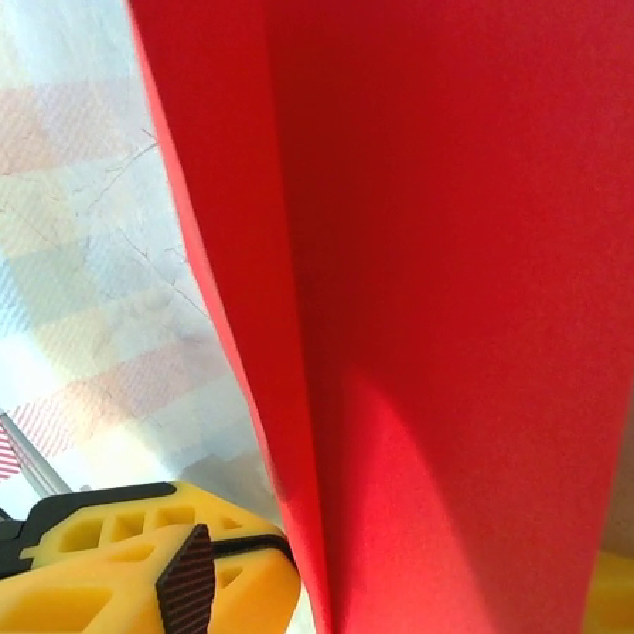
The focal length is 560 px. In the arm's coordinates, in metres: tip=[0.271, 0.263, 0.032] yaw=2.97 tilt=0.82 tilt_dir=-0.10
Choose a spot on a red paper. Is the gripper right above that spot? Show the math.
Red paper: at (428, 183)
Spot straight below the gripper: (397, 506)
Error right in the picture ≈ 0.000 m
Error up in the picture ≈ 0.058 m
Picture right, in the arm's axes = (cos(yaw), sin(yaw)) = (cos(2.97), sin(2.97)) = (-0.985, 0.171)
Picture up, in the arm's axes = (-sin(yaw), cos(yaw)) = (-0.171, -0.985)
Move = error right × picture right + error up × picture up = 0.000 × (-0.985, 0.171) + 0.058 × (-0.171, -0.985) = (-0.010, -0.057) m
Goal = tip + move = (0.271, 0.263) + (-0.010, -0.057) = (0.261, 0.206) m
Distance to move = √((-0.010)² + (-0.057)²) = 0.058 m
Lined up (within 0.02 m)? 0.058 ≥ 0.02, so no
